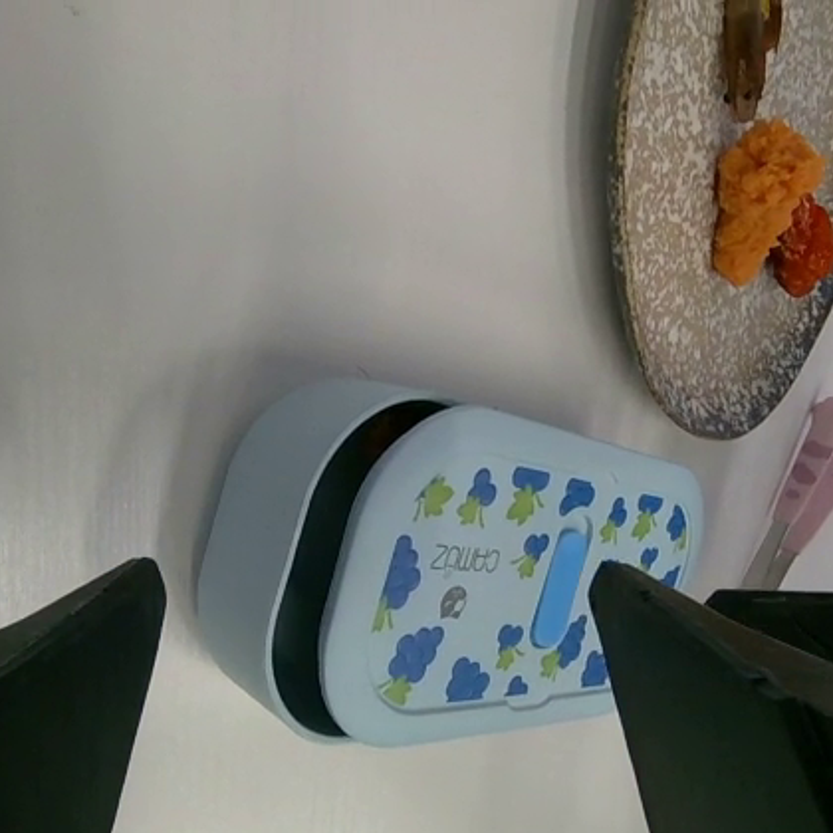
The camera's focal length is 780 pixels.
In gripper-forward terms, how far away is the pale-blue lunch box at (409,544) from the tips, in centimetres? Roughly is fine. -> Roughly 4 cm.
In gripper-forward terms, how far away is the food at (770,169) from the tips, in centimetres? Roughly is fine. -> Roughly 24 cm.
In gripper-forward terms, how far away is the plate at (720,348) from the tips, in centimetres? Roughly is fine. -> Roughly 23 cm.
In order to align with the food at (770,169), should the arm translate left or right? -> For the food at (770,169), it's right.
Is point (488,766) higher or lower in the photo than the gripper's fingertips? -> In the photo, point (488,766) appears lower than the gripper's fingertips.
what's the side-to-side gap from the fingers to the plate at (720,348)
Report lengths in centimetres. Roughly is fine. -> 17 cm right, roughly.
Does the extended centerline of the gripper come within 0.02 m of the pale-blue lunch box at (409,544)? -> No.
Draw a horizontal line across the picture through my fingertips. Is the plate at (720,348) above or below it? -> The plate at (720,348) appears above the fingertips in the picture.
